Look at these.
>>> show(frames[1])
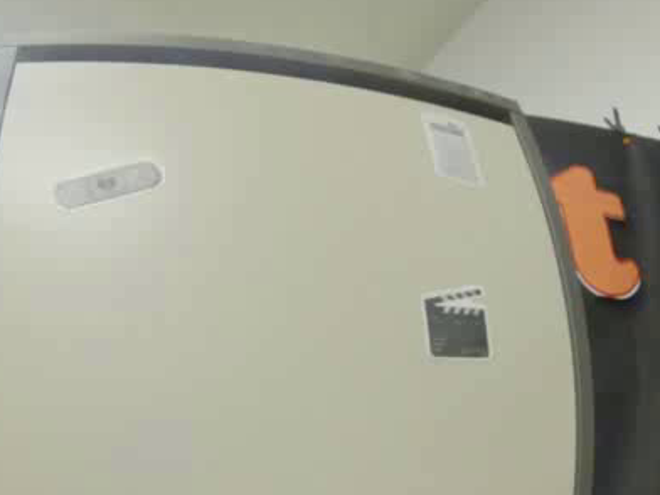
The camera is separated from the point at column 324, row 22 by 1.747 meters.
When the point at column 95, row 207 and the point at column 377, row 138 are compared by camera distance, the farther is the point at column 377, row 138.
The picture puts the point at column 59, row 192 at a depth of 0.223 meters.
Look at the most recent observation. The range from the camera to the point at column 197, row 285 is 0.223 meters.
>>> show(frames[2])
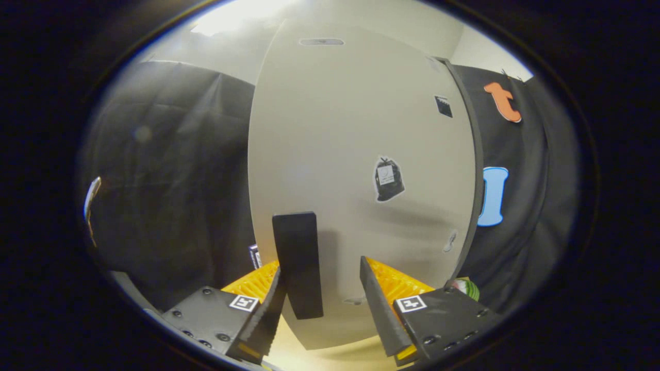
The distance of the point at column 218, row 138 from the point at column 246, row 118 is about 0.201 meters.
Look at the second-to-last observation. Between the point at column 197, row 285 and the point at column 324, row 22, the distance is 1.768 meters.
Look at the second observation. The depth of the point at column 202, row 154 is 0.555 meters.
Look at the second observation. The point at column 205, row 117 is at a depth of 0.516 meters.
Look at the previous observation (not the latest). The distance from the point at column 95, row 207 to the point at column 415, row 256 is 0.150 meters.
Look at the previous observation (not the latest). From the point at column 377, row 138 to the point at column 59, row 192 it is 0.168 meters.
